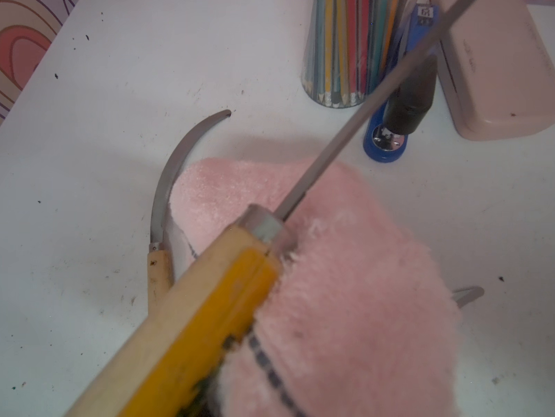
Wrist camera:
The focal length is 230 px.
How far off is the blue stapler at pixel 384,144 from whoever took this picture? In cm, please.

23.6

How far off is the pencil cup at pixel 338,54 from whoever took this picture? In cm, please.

21.0

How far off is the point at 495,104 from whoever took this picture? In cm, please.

22.0

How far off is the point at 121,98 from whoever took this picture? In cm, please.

29.1

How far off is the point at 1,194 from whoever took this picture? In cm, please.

26.4

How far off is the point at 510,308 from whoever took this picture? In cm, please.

20.4

